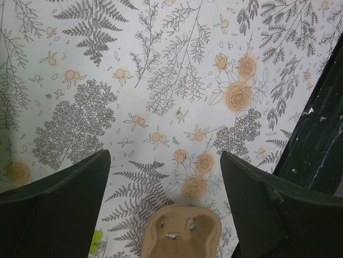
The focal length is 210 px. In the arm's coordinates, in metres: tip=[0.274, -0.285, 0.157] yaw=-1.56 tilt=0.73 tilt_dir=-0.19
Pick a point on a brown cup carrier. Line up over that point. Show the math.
Brown cup carrier: at (182, 232)
Going straight down, the gripper lands at: (148, 127)
Error right in the picture: about 0.052 m
Error up in the picture: about -0.167 m
Picture right, in the arm's axes = (cos(yaw), sin(yaw)) = (cos(-1.56), sin(-1.56)) = (0.011, -1.000)
Picture up, in the arm's axes = (-sin(yaw), cos(yaw)) = (1.000, 0.011)
Move = error right * picture right + error up * picture up = 0.052 * (0.011, -1.000) + (-0.167) * (1.000, 0.011) = (-0.166, -0.054) m
New position = tip + move = (0.274, -0.285) + (-0.166, -0.054) = (0.108, -0.339) m
Length of the move = sqrt((-0.166)^2 + (-0.054)^2) = 0.175 m
Lined up to begin with (within 0.02 m)? 0.175 >= 0.02, so no
